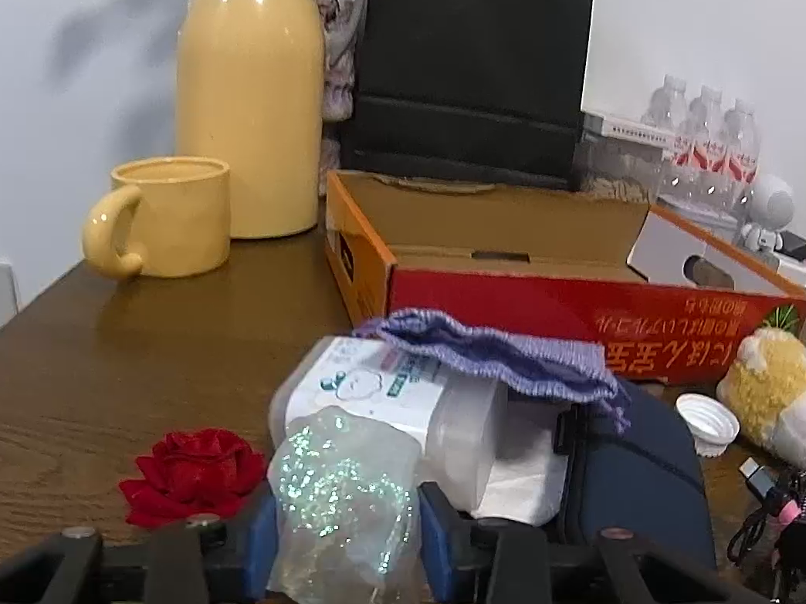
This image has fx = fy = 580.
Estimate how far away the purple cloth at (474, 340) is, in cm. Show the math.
Actual size ≈ 8.8 cm
Edge pixels: (394, 312), (623, 392)
Size in pixels = √((623 - 394)² + (392 - 312)²) = 243 px
Depth = focal length × actual size / size in pixels = 580 × 8.8 / 243 = 21.0 cm
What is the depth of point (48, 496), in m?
0.213
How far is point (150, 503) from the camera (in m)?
0.189
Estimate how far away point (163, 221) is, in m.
0.395
